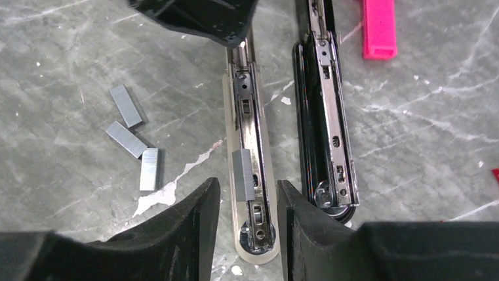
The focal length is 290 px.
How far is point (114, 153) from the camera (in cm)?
22.5
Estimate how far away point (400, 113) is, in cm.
24.8
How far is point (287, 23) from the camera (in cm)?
25.5
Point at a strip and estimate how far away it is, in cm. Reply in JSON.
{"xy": [120, 134], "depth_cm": 22.1}
